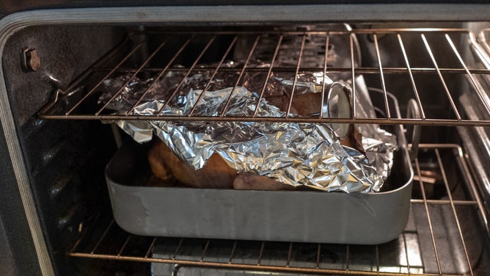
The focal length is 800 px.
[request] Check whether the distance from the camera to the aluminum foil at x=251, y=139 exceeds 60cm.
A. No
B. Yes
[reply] B
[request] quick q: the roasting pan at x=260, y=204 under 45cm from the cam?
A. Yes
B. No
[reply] B
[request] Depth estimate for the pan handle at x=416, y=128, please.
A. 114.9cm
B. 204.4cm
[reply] A
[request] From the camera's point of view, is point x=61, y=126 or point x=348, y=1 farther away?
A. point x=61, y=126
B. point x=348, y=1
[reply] A
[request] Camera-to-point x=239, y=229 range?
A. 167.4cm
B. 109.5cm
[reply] B
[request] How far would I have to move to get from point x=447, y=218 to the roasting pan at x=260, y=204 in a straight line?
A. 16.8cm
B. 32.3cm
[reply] B
